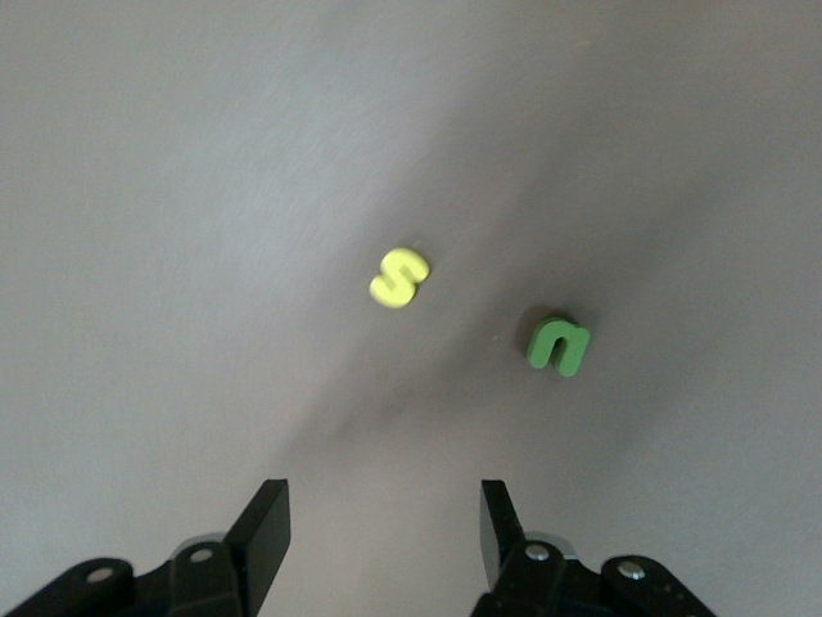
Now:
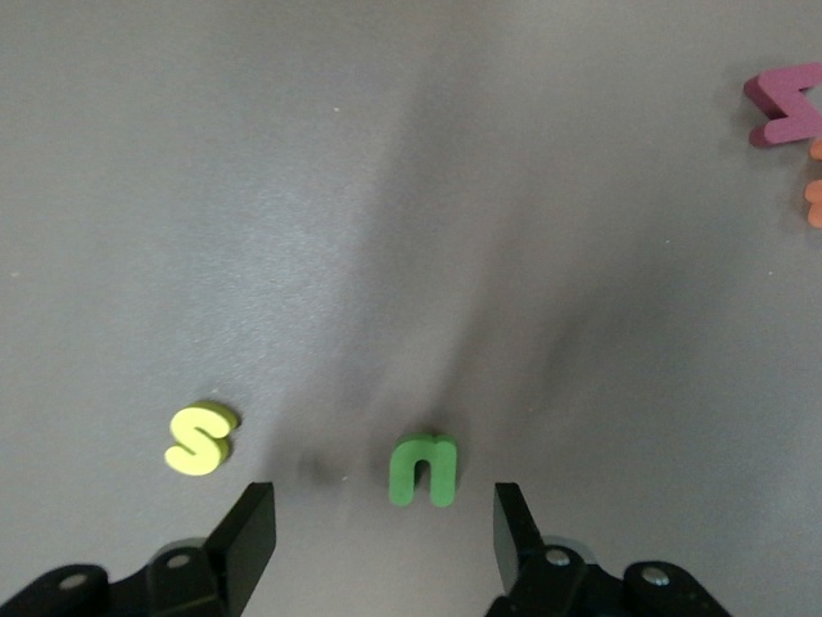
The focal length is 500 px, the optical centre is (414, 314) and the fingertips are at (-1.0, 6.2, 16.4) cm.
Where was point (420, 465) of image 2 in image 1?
[560, 340]
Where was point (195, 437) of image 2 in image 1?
[398, 277]
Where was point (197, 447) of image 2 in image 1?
[397, 284]
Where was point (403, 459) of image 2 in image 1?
[549, 334]
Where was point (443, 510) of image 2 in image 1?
[562, 380]
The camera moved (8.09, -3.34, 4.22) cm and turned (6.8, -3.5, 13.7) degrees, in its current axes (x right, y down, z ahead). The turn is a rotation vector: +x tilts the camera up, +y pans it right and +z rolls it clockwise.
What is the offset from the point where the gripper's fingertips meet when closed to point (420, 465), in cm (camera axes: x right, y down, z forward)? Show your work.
In image 1: (560, 340)
Lens distortion: small
With the camera's turn undone = (560, 340) rotated by (-6.8, 3.5, -13.7) degrees = (604, 360)
Parallax in x = 604 - 420 = 184 px
Pixels from centre = 604 - 414 = 190 px
Depth = (focal length * move right - pixels from centre * move ahead) / parallax = (500 * 8.09 - 190 * 4.22) / 184 = (4045 - 801.8) / 184 = 3243.2 / 184 = 17.6 cm
Right of the camera = (x - centre x) * depth / focal length = (420 - 414) * 17.6 / 500 = 0.2 cm
Down from the camera = (y - centre y) * depth / focal length = (465 - 314) * 17.6 / 500 = 5.3 cm
From the fingertips = (right, down, depth) - fingertips = (0.2, 5.3, 17.6) - (-1.0, 6.2, 16.4) = (1.2, -0.9, 1.2) cm
Between the fingers? maybe
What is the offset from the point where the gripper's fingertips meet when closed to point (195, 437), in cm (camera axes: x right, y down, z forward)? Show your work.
In image 1: (398, 277)
Lens distortion: small
With the camera's turn undone = (398, 277) rotated by (-6.8, 3.5, -13.7) degrees = (427, 337)
Parallax in x = 427 - 195 = 232 px
Pixels from centre = 427 - 414 = 13 px
Depth = (focal length * move right - pixels from centre * move ahead) / parallax = (500 * 8.09 - 13 * 4.22) / 232 = (4045 - 54.86) / 232 = 3990.14 / 232 = 17.2 cm
Right of the camera = (x - centre x) * depth / focal length = (195 - 414) * 17.2 / 500 = -7.5 cm
Down from the camera = (y - centre y) * depth / focal length = (437 - 314) * 17.2 / 500 = 4.2 cm
From the fingertips = (right, down, depth) - fingertips = (-7.5, 4.2, 17.2) - (-1.0, 6.2, 16.4) = (-6.5, -2.0, 0.8) cm
Between the fingers? no
